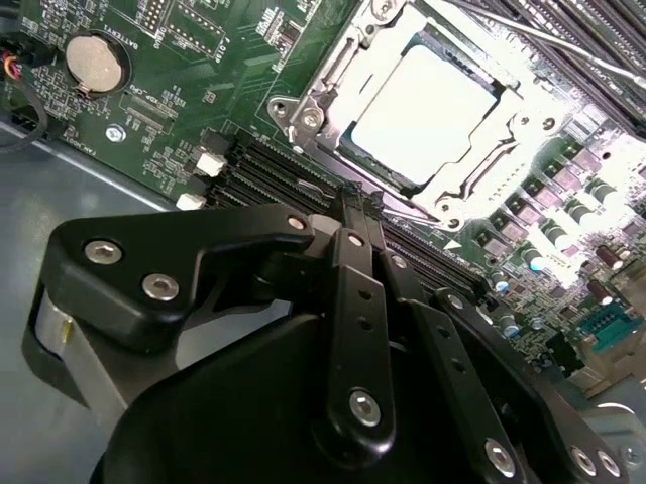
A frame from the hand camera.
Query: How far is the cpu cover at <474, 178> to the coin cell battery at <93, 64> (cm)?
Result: Somewhere around 15.6 cm.
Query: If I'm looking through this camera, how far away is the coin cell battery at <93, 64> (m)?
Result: About 0.147 m from the camera.
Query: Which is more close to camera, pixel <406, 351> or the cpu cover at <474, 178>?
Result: Pixel <406, 351> is nearer the lens.
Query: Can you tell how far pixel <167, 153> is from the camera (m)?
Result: It's about 0.171 m away.
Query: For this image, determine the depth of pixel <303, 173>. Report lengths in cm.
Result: I'd say 17.3 cm.
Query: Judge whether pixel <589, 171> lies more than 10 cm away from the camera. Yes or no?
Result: yes
